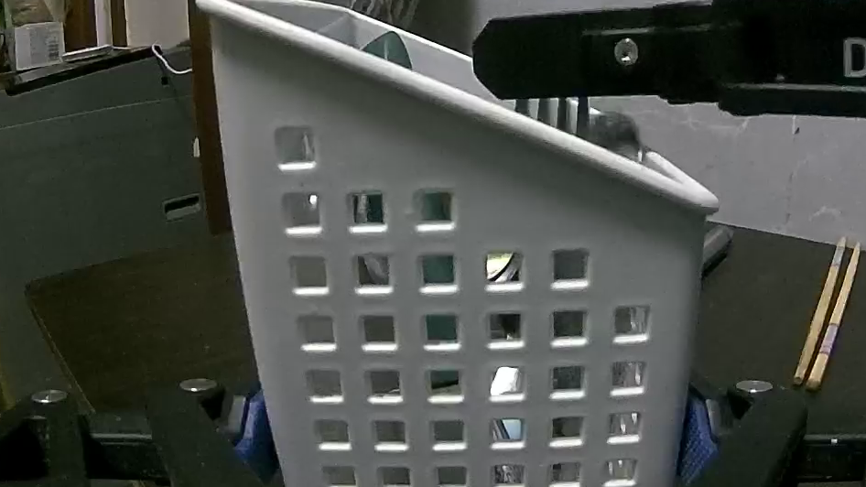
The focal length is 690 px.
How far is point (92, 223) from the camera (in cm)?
104.6
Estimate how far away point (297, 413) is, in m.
0.100
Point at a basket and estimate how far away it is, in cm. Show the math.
Pixel: (471, 289)
Edge pixels: (241, 278), (701, 255)
Apparent span = sqrt((701 - 241)**2 + (278 - 255)**2) = 461 px
Real span ~ 6.7 cm
Depth = focal length * real span / apparent span = 690 * 6.7 / 461 = 10.0 cm
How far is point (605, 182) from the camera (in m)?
0.092
